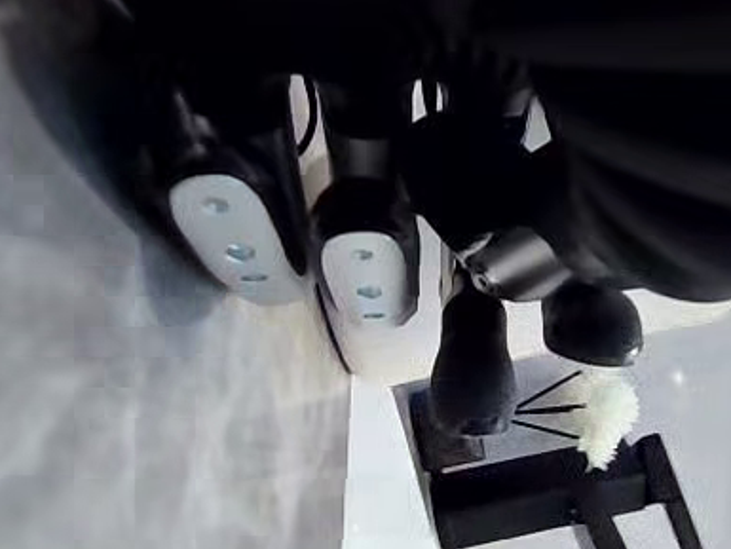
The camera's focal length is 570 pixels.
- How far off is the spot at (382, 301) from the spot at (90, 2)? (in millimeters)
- 58 millimeters
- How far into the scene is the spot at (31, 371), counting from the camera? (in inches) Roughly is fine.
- 3 inches
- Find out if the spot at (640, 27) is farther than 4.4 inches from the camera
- no
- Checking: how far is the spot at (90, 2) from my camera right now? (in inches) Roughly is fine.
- 3 inches
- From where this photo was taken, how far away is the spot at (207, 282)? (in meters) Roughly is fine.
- 0.11 meters
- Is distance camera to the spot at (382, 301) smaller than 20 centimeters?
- yes
